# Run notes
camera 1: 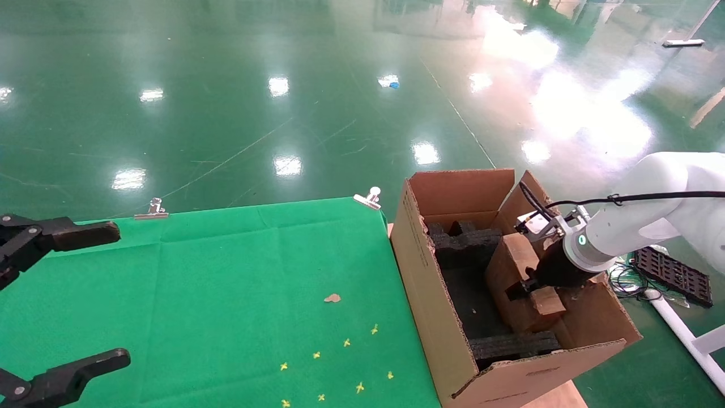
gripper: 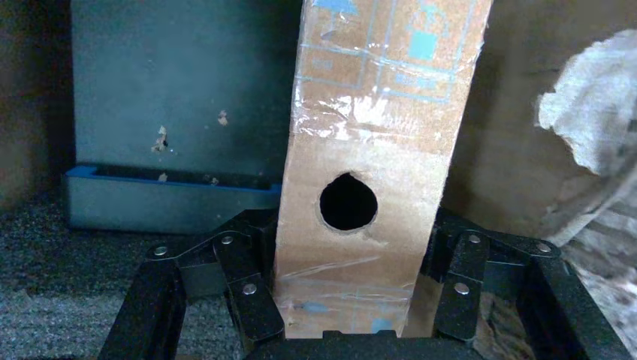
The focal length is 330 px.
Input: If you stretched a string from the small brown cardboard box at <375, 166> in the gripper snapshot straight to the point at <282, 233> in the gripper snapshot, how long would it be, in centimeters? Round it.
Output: 4 cm.
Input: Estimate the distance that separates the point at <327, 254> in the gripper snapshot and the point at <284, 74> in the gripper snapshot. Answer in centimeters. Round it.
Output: 18 cm.
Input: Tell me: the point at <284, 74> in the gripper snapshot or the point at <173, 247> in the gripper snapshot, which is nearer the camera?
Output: The point at <173, 247> in the gripper snapshot.
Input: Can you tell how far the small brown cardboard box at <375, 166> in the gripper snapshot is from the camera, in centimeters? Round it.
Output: 11 cm.
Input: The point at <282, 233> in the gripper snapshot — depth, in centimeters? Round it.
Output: 11 cm.
